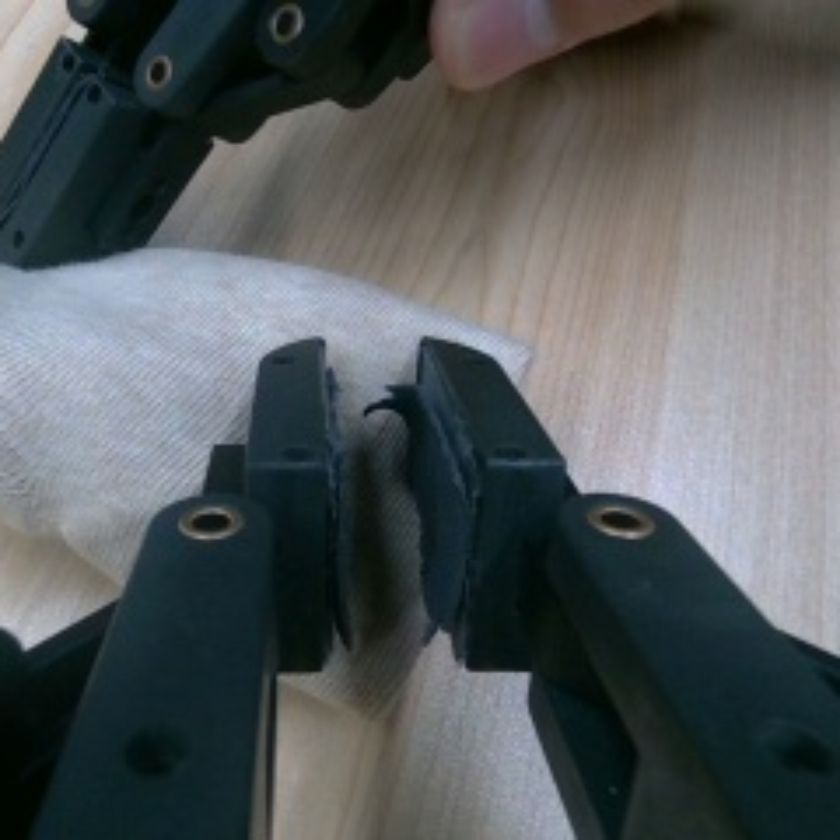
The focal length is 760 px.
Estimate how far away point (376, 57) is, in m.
0.106
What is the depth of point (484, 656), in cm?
7.9
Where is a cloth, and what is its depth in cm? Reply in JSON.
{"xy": [33, 393], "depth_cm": 8.9}
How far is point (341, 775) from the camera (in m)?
0.104
